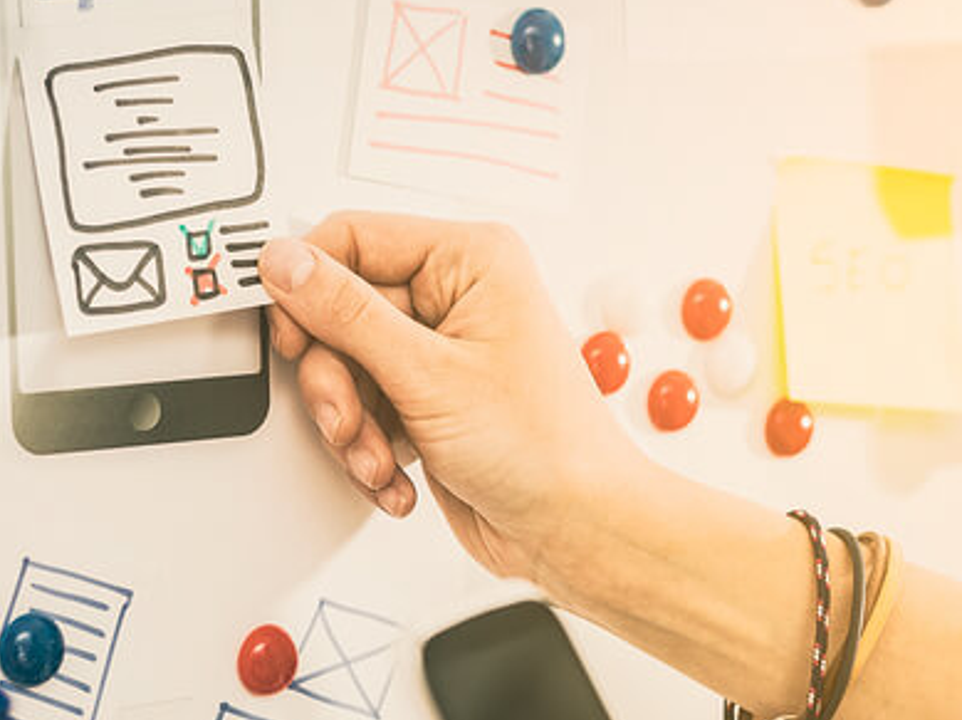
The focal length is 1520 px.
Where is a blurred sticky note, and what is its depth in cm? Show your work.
Pixel: (869, 288)
Endpoints: (842, 162), (896, 407)
Size in the image = sqrt((896 - 842)**2 + (407 - 162)**2) = 251 px
True size ~ 8.1 cm
Distance = focal length * true size / size in the image = 1520 * 8.1 / 251 = 49.1 cm
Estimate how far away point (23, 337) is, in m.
0.398
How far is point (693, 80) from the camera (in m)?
0.462
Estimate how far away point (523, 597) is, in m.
0.459
